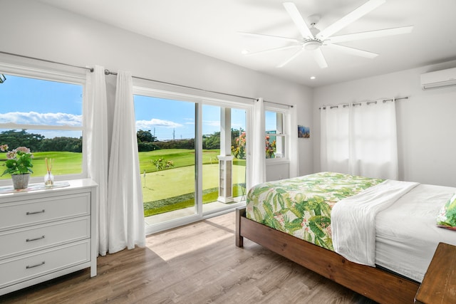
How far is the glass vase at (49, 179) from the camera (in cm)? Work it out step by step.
Endpoints: (49, 171), (49, 186)
Real size ≈ 13.5 cm
Size in the image = 186 - 171 = 15 px
Focal length ≈ 220 px
Depth = focal length * real size / size in the image = 220 * 13.5 / 15 = 198.0 cm
